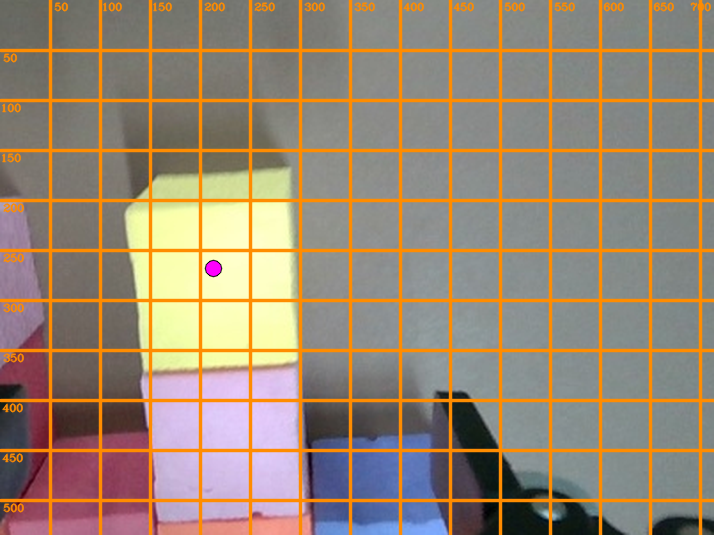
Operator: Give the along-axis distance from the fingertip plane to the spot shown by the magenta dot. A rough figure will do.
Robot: 84 millimetres
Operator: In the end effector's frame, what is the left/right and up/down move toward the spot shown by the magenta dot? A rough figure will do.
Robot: Left 12 millimetres, up 19 millimetres
